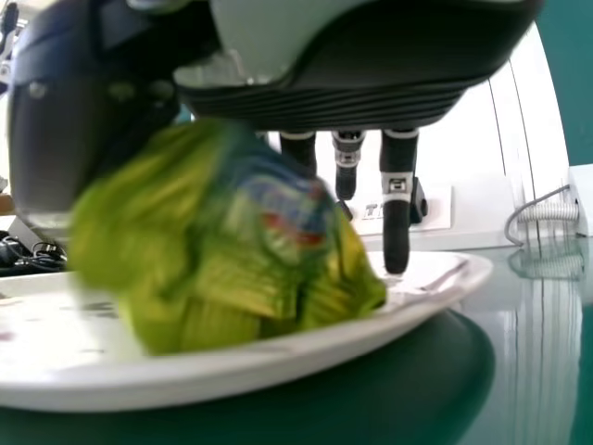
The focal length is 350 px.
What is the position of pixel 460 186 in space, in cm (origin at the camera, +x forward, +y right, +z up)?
(47.8, 20.8, 5.3)

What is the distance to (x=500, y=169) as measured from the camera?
478 mm

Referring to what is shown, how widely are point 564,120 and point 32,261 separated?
2.907ft

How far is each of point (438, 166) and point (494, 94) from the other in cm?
14.6

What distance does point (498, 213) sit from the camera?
16.49 inches

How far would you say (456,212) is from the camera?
1.465ft

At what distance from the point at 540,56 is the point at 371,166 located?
0.332 meters

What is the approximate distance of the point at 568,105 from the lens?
0.420 metres

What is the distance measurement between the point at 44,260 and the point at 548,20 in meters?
0.937

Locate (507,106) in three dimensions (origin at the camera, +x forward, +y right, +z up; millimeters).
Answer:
(470, 290, 179)

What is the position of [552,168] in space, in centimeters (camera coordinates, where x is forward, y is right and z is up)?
(43.9, 34.5, 8.1)

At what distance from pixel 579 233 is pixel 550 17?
34.3 centimetres

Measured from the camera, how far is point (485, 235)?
1.314ft

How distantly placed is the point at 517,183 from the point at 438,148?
0.133 meters

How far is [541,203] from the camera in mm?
425

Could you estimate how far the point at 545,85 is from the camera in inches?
17.23

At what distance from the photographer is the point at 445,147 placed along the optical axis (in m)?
0.519

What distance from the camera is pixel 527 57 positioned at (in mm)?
448
